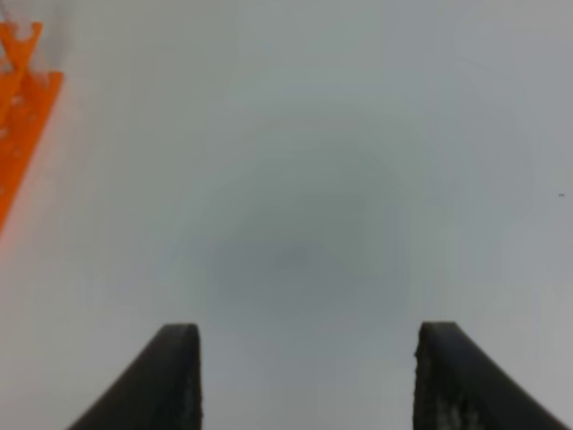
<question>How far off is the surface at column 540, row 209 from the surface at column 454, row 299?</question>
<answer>approx. 9.1cm</answer>
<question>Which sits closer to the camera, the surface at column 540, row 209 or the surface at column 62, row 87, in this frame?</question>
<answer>the surface at column 540, row 209</answer>
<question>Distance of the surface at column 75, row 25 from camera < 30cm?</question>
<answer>no</answer>
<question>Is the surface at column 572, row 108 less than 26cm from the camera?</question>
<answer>no</answer>
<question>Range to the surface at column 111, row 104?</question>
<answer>approx. 54.2cm</answer>
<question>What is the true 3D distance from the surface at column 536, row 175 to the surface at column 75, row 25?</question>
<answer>approx. 38.4cm</answer>
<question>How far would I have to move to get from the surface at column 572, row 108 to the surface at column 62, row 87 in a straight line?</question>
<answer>approx. 37.8cm</answer>
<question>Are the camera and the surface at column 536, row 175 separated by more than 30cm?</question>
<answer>yes</answer>
